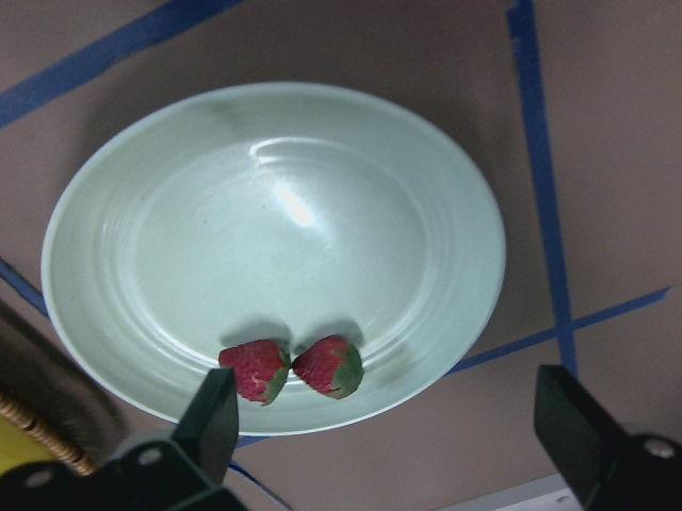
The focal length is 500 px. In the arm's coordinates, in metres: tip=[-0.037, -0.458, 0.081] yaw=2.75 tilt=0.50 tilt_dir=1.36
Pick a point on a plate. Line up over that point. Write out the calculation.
Plate: pixel (294, 213)
Going straight down, the gripper lands at: (359, 223)
Error right in the picture ≈ -0.028 m
Error up in the picture ≈ 0.009 m
Picture right, in the arm's axes = (cos(yaw), sin(yaw)) = (cos(2.75), sin(2.75)) = (-0.924, 0.382)
Picture up, in the arm's axes = (-sin(yaw), cos(yaw)) = (-0.382, -0.924)
Move = error right × picture right + error up × picture up = -0.028 × (-0.924, 0.382) + 0.009 × (-0.382, -0.924) = (0.022, -0.019) m
Goal = tip + move = (-0.037, -0.458) + (0.022, -0.019) = (-0.015, -0.477) m
Length of the move = √(0.022² + (-0.019)²) = 0.029 m
Already lined up (within 0.02 m)? 0.029 ≥ 0.02, so no
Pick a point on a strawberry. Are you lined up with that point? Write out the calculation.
Strawberry: pixel (261, 362)
Going straight down, the gripper lands at: (359, 223)
Error right in the picture ≈ -0.051 m
Error up in the picture ≈ -0.064 m
Picture right, in the arm's axes = (cos(yaw), sin(yaw)) = (cos(2.75), sin(2.75)) = (-0.924, 0.382)
Picture up, in the arm's axes = (-sin(yaw), cos(yaw)) = (-0.382, -0.924)
Move = error right × picture right + error up × picture up = -0.051 × (-0.924, 0.382) + (-0.064) × (-0.382, -0.924) = (0.072, 0.040) m
Goal = tip + move = (-0.037, -0.458) + (0.072, 0.040) = (0.035, -0.418) m
Length of the move = √(0.072² + 0.040²) = 0.082 m
Lined up (within 0.02 m)? 0.082 ≥ 0.02, so no
